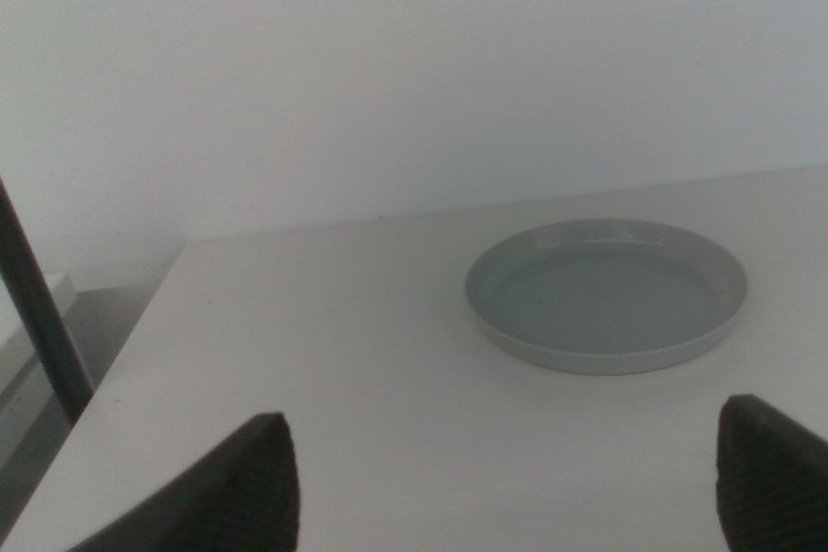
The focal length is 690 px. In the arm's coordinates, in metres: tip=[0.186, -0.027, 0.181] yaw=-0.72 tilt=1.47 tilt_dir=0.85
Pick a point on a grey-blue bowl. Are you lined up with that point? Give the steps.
Grey-blue bowl: pixel (607, 292)
Going straight down, the gripper lands: below the picture
Error right in the picture ≈ 0.076 m
Error up in the picture ≈ 0.342 m
Picture right, in the arm's axes = (cos(yaw), sin(yaw)) = (cos(-0.72), sin(-0.72)) = (0.752, -0.659)
Picture up, in the arm's axes = (-sin(yaw), cos(yaw)) = (0.659, 0.752)
Move = error right × picture right + error up × picture up = 0.076 × (0.752, -0.659) + 0.342 × (0.659, 0.752) = (0.283, 0.207) m
New position = tip + move = (0.186, -0.027) + (0.283, 0.207) = (0.469, 0.180) m
Length of the move = √(0.283² + 0.207²) = 0.351 m
Lined up (within 0.02 m)? 0.351 ≥ 0.02, so no
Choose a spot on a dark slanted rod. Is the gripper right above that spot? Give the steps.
Dark slanted rod: pixel (37, 304)
Going straight down, the gripper lands: below the picture
Error right in the picture ≈ -0.264 m
Error up in the picture ≈ 0.258 m
Picture right, in the arm's axes = (cos(yaw), sin(yaw)) = (cos(-0.72), sin(-0.72)) = (0.752, -0.659)
Picture up, in the arm's axes = (-sin(yaw), cos(yaw)) = (0.659, 0.752)
Move = error right × picture right + error up × picture up = -0.264 × (0.752, -0.659) + 0.258 × (0.659, 0.752) = (-0.029, 0.368) m
New position = tip + move = (0.186, -0.027) + (-0.029, 0.368) = (0.157, 0.341) m
Length of the move = √((-0.029)² + 0.368²) = 0.369 m
Lined up (within 0.02 m)? 0.369 ≥ 0.02, so no
